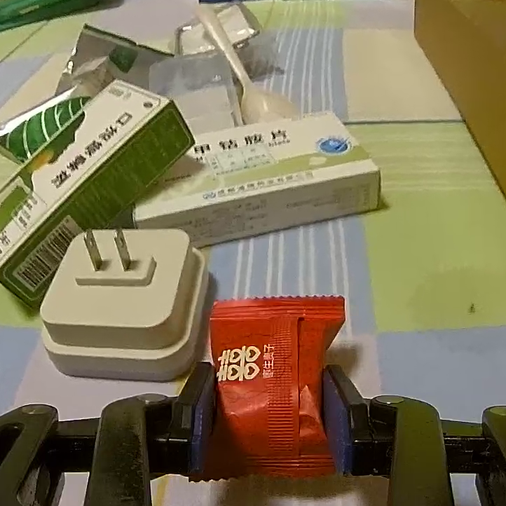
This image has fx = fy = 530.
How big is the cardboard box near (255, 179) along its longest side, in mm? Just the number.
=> 115
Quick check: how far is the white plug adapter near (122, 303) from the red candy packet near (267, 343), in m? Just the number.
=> 0.076
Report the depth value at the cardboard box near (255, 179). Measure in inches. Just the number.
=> 9.9
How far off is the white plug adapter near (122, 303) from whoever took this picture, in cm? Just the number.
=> 19.1
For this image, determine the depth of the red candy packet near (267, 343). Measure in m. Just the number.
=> 0.137
